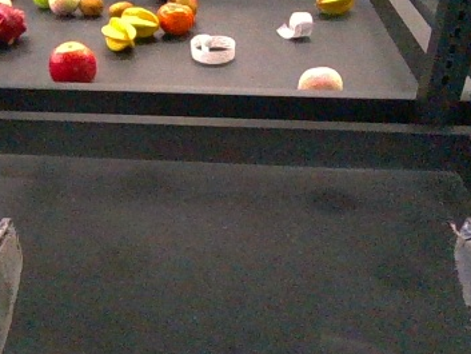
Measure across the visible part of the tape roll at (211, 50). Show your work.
Physical size: about 9.4 cm
Opposite edges: (191, 50), (234, 50)
Size in pixels = 234 - 191 = 43 px
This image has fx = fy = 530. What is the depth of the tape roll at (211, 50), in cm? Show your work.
Depth = focal length * physical size / size in pixels = 530 * 9.4 / 43 = 115.9 cm
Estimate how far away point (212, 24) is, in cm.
134.8
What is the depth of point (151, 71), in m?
1.126
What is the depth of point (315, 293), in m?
0.620
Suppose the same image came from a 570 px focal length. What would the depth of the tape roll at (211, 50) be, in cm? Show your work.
Depth = focal length * physical size / size in pixels = 570 * 9.4 / 43 = 124.6 cm
